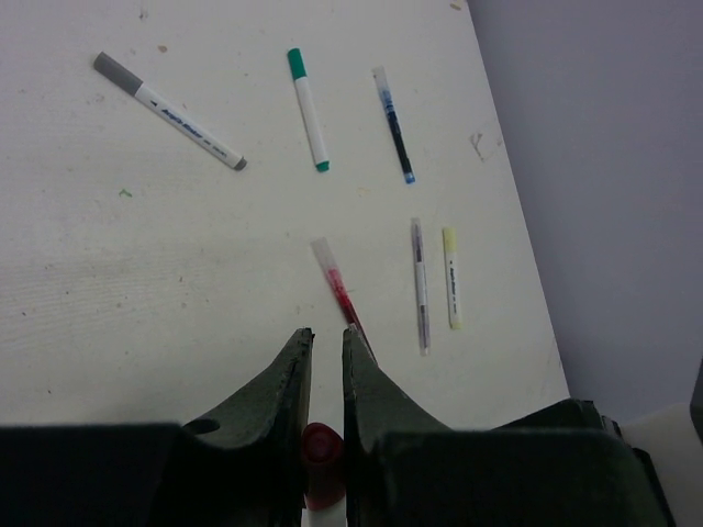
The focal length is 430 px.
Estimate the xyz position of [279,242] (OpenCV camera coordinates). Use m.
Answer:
(-0.068, -0.021, 0.368)

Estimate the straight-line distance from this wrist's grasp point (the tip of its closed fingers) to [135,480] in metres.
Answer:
0.116

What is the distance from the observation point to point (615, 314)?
2.162ft

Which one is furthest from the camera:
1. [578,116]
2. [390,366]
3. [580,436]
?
[578,116]

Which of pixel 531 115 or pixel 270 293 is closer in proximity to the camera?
pixel 270 293

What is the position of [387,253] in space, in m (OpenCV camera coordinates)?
(0.031, -0.015, 0.455)

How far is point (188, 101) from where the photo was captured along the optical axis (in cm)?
33.7

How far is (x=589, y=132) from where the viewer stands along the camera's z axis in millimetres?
653

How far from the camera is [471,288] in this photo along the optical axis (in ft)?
1.793

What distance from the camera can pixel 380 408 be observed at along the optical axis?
8.2 centimetres

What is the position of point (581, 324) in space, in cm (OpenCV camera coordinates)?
(36.5, 9.4, 69.6)

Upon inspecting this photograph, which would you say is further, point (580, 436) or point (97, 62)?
point (97, 62)

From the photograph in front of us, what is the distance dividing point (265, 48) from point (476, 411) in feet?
1.475

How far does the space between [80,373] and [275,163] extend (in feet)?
0.728

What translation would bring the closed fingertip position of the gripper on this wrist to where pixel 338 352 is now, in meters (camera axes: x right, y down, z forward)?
(-0.009, 0.053, 0.238)

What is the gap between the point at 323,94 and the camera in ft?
1.442

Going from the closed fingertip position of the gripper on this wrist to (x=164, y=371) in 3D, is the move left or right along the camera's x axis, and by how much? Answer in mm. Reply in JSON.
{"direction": "left", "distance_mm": 122}

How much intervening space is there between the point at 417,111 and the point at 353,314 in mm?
297

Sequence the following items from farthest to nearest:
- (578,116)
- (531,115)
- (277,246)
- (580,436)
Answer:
(531,115) → (578,116) → (277,246) → (580,436)

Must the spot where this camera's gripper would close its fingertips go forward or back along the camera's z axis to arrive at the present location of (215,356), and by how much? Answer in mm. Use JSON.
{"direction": "forward", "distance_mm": 163}

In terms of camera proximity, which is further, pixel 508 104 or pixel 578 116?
pixel 508 104

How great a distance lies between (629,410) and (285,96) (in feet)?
2.228

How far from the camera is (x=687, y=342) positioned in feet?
1.970

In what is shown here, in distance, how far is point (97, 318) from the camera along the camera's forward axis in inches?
10.48

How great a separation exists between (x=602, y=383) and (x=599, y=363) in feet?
0.108

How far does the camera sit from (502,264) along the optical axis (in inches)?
24.06

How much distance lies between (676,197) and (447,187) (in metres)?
0.327
